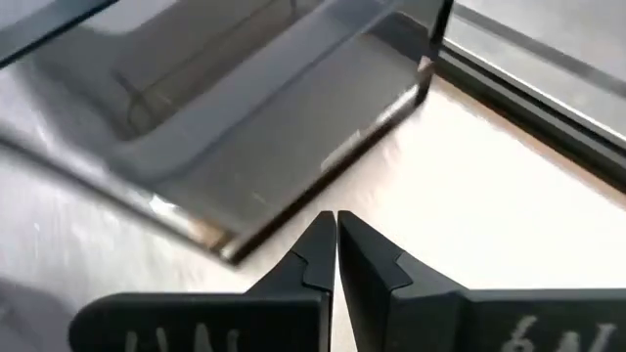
1. I want the one farther from the camera, the point at (403, 253) or the point at (497, 178). Reply in plain English.
Checking the point at (403, 253) against the point at (497, 178), the farther from the camera turns out to be the point at (497, 178).
2. Where along the depth axis is the point at (576, 120), counting from the camera? Reply in plain English.
From the viewpoint of this photo, the point at (576, 120) is 9.1 inches away.
3. Report the depth value at the point at (606, 194). Reply in plain English.
Looking through the camera, the point at (606, 194) is about 8.1 inches away.
4. Length of the straight line joining the point at (576, 120) and the point at (606, 194)? Reply in plain English.
Straight-line distance, the point at (576, 120) to the point at (606, 194): 2.3 inches.
5. Distance of the point at (549, 110) from the lens? Reply in plain English.
The point at (549, 110) lies at roughly 9.4 inches from the camera.
